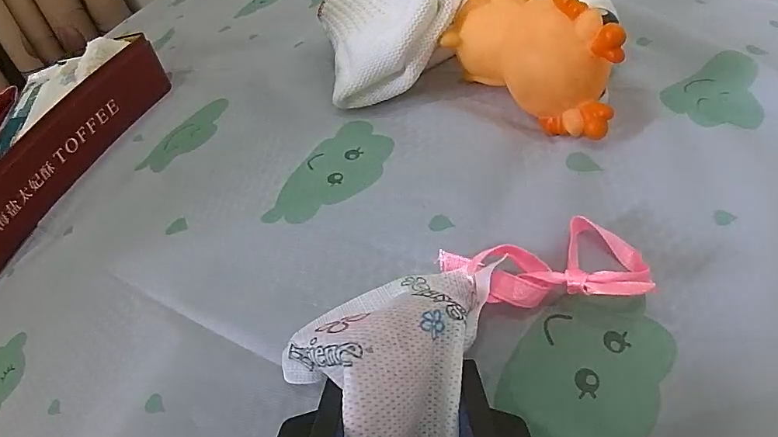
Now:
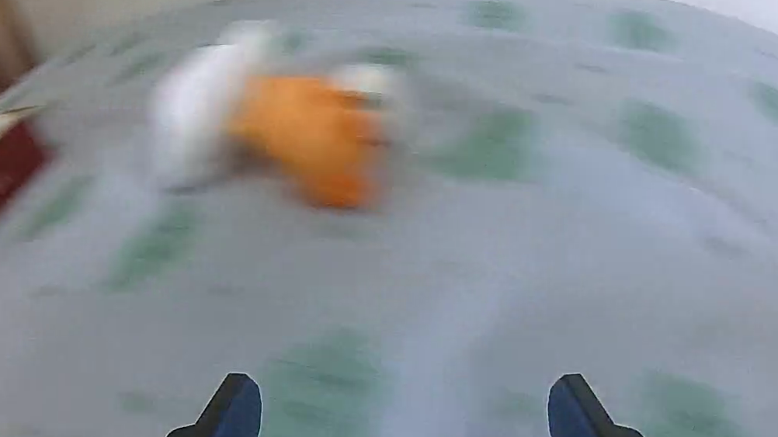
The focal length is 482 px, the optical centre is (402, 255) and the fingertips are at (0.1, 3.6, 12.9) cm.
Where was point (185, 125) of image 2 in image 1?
[381, 34]
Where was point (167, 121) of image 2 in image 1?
[352, 31]
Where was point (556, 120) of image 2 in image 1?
[766, 70]
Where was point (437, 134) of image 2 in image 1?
[650, 69]
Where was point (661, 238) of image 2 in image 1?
out of view
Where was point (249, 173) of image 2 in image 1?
[445, 96]
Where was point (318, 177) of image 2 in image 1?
[551, 97]
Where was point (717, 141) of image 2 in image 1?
out of view
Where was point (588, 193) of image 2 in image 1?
out of view
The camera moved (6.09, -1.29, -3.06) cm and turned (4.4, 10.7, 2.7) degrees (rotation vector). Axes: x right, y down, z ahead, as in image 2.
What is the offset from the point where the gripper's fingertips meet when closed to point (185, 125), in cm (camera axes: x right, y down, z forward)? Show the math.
Same point in image 1: (381, 34)
Lens distortion: too large to triangulate
Depth by eye ≈ 22.4 cm
Right of the camera ≈ -11.2 cm
Down from the camera ≈ -6.7 cm
Offset = (right, down, depth) - fingertips = (-11.2, -6.7, 22.4) - (0.1, 3.6, 12.9) = (-11.3, -10.3, 9.5) cm
Between the fingers? no
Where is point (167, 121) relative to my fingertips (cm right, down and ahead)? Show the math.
Same point in image 1: (352, 31)
Lens distortion: too large to triangulate
Depth by eye ≈ 23.2 cm
Right of the camera ≈ -12.8 cm
Down from the camera ≈ -7.3 cm
Offset = (right, down, depth) - fingertips = (-12.8, -7.3, 23.2) - (0.1, 3.6, 12.9) = (-12.9, -10.9, 10.3) cm
Between the fingers? no
